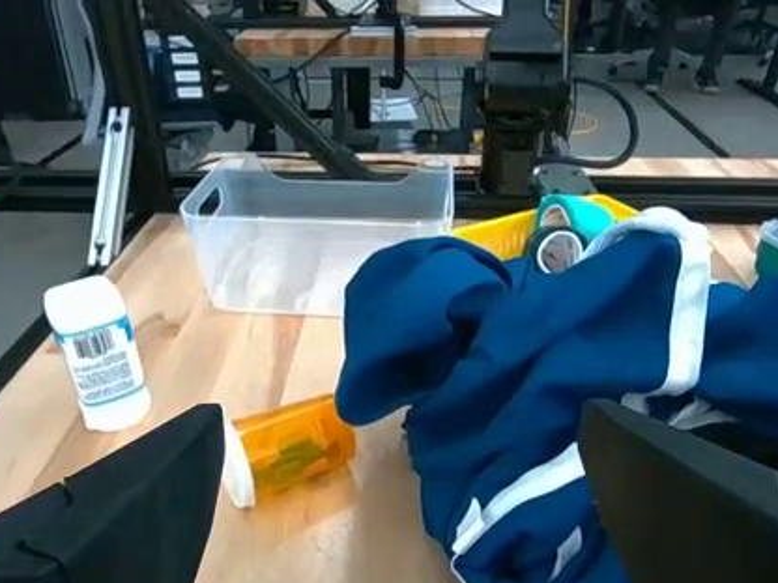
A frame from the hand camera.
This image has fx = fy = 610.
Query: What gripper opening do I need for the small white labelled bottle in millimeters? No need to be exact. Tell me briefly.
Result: The small white labelled bottle measures 36 millimetres across.
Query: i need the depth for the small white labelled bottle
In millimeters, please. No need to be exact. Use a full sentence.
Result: The depth at the small white labelled bottle is 330 millimetres.
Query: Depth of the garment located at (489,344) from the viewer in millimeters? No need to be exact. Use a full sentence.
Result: Measured from the camera, the garment located at (489,344) is 218 millimetres away.
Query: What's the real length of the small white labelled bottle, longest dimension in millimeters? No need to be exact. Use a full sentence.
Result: Tip to tip, the small white labelled bottle measures about 91 millimetres.
